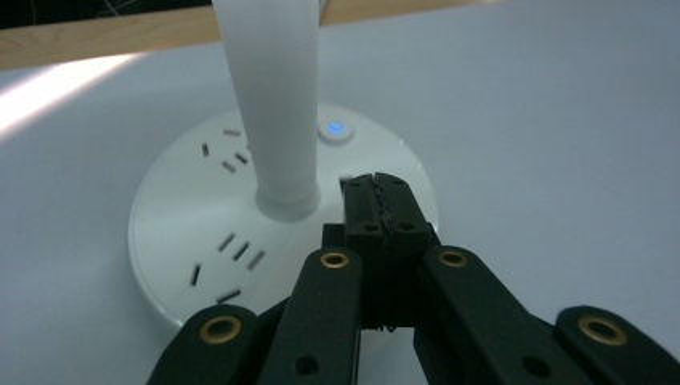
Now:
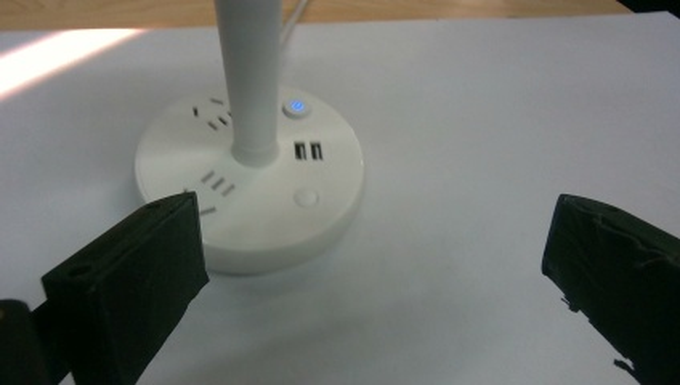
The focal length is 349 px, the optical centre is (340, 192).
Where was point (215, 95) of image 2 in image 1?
[230, 125]
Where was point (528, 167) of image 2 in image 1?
[637, 174]
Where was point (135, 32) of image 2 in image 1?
[134, 57]
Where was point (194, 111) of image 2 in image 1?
[204, 149]
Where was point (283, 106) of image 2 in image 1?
[318, 131]
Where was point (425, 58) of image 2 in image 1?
[476, 49]
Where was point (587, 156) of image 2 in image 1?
out of view
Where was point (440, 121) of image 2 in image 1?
[509, 124]
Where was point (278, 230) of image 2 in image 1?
hidden
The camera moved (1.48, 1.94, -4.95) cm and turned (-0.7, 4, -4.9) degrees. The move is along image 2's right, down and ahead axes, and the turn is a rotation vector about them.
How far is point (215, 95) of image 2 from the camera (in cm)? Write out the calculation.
In image 1: (230, 125)
Lens distortion: small
Without the rotation = (230, 125) rotated by (0.7, -4, 4.9) degrees = (209, 108)
Disparity in y = 108 − 95 = 13 px
Pixels from centre = 108 − 192 = -84 px
Depth = (focal length × move down − pixels from centre × move ahead) / disparity = (349 × 1.94 − (-84) × (-4.95)) / 13 = (677.06 − 415.8) / 13 = 261.26 / 13 = 20.1 cm
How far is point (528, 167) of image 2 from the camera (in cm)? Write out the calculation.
In image 1: (637, 174)
Lens distortion: small
Without the rotation = (637, 174) rotated by (0.7, -4, 4.9) degrees = (598, 194)
Disparity in x = 598 − 528 = 70 px
Pixels from centre = 598 − 340 = 258 px
Depth = (focal length × move right − pixels from centre × move ahead) / disparity = (349 × 1.48 − 258 × (-4.95)) / 70 = (516.52 − (-1277.1)) / 70 = 1793.62 / 70 = 25.6 cm
